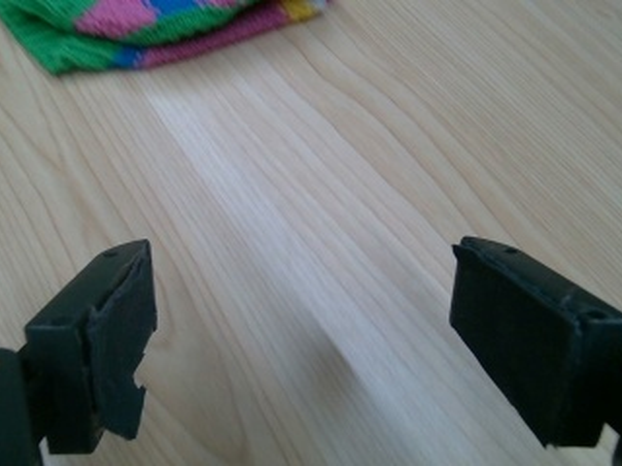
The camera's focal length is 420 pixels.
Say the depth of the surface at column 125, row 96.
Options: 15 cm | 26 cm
15 cm
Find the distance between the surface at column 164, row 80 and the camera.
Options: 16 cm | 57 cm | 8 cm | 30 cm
16 cm
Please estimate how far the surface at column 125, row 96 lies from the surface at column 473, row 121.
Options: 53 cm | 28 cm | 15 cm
15 cm
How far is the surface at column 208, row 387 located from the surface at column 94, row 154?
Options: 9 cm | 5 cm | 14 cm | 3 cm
9 cm
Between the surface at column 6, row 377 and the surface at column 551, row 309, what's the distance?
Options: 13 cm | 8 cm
8 cm
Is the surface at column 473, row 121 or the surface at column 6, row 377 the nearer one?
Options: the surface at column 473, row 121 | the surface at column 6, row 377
the surface at column 6, row 377
